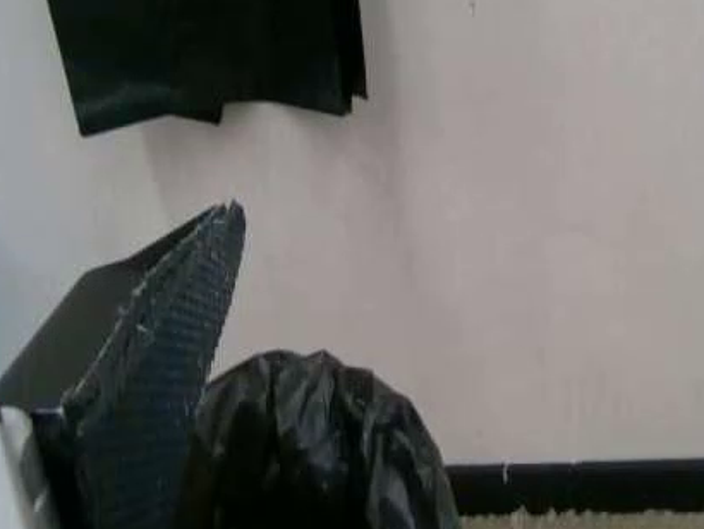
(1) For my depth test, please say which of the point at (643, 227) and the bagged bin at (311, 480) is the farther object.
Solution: The point at (643, 227) is the farther one.
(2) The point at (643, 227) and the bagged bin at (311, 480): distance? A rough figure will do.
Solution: It's about 0.36 m.
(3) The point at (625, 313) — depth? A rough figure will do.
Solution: About 0.55 m from the camera.
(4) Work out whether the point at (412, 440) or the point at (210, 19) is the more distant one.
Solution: The point at (210, 19).
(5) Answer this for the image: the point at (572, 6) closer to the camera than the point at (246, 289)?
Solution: yes
